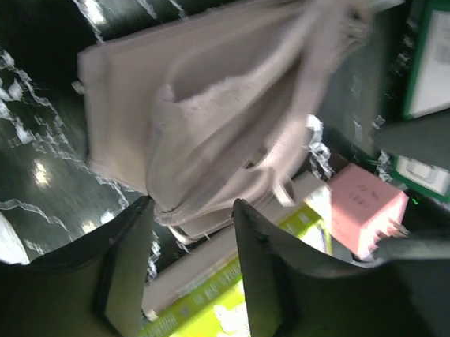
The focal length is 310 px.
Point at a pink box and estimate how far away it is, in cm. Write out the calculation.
Location: (368, 204)
Edges: (342, 243), (380, 180)
Size in pixels = sqrt((380 - 342)**2 + (243 - 180)**2) = 74 px
True size ~ 7.6 cm
Distance = focal length * true size / size in pixels = 310 * 7.6 / 74 = 31.8 cm
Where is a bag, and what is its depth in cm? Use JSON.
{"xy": [200, 103], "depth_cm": 12.3}
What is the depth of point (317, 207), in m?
0.284
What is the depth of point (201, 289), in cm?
26.1
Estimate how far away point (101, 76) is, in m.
0.158
